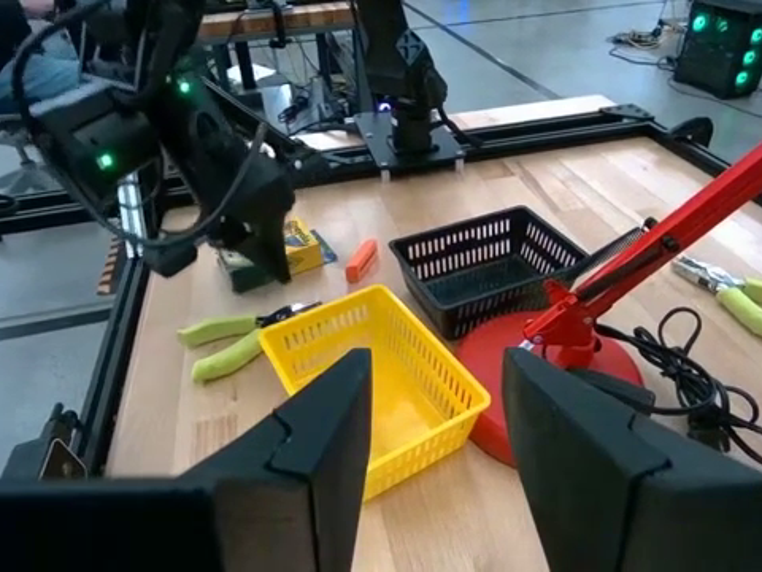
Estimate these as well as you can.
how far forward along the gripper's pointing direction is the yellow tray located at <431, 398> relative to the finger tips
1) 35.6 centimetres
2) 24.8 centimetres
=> 2
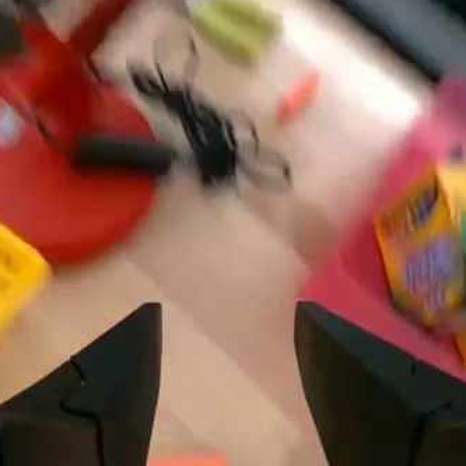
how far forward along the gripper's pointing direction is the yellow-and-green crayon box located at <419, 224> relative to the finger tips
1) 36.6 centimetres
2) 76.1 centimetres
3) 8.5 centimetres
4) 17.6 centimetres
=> 4
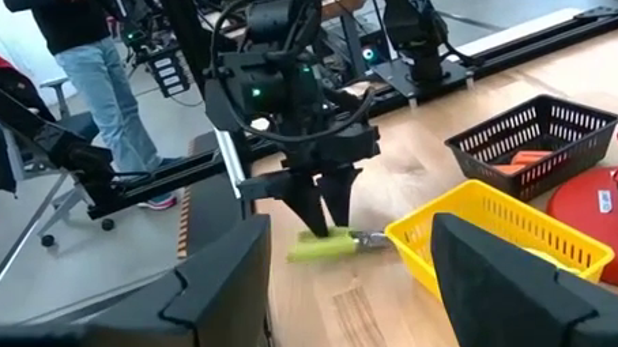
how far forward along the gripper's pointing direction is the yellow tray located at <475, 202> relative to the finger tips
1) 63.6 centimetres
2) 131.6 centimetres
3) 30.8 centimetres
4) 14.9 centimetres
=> 3
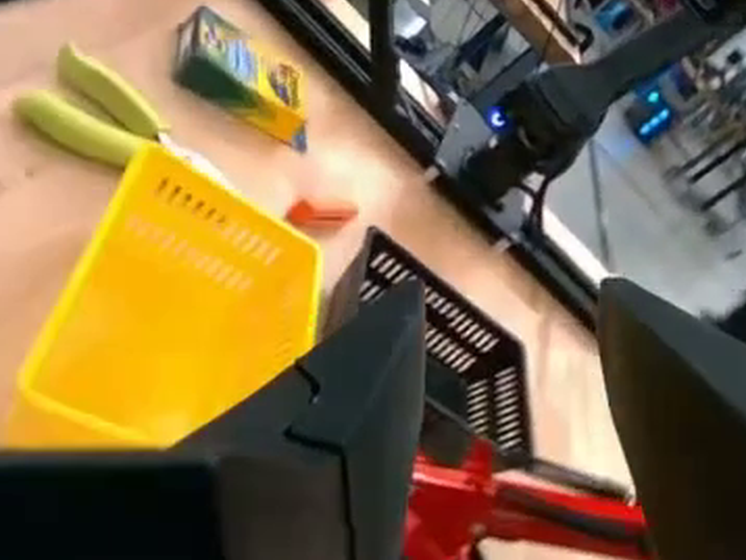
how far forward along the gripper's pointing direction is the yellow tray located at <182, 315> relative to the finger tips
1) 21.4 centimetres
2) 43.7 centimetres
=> 1
